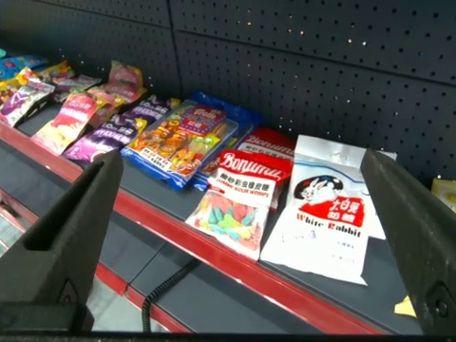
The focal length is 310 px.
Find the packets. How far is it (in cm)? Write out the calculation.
Location: (237, 194)
Edge pixels: (208, 186), (269, 209)
Size in the image = sqrt((269 - 208)**2 + (209 - 186)**2) = 65 px
True size ~ 10.1 cm
Depth = focal length * true size / size in the image = 310 * 10.1 / 65 = 48.2 cm
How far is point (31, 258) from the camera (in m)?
0.079
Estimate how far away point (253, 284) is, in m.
0.447
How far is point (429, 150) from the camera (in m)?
0.506
